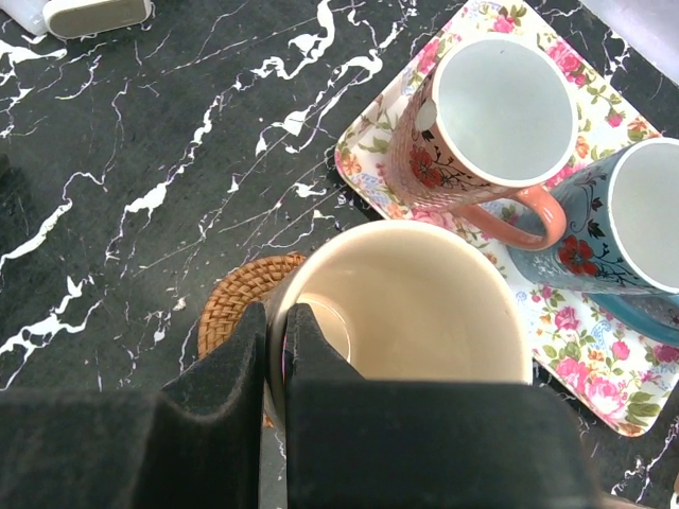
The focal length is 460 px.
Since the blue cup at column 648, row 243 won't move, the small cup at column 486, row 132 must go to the right in the image to meet it.
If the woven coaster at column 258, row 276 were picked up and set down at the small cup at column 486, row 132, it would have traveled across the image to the right.
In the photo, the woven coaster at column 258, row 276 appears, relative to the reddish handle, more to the left.
